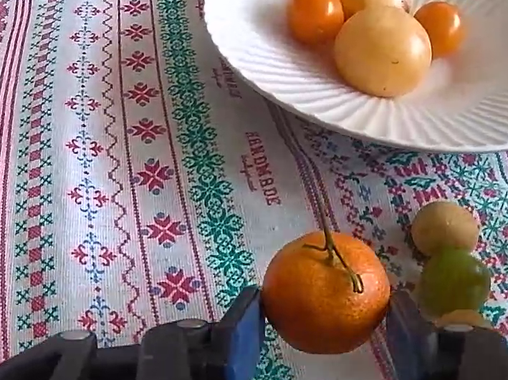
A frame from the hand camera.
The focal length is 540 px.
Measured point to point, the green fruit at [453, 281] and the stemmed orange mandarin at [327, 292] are 7.4 centimeters apart.
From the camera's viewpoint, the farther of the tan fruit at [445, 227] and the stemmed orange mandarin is the tan fruit.
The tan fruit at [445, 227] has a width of 2.9 centimeters.
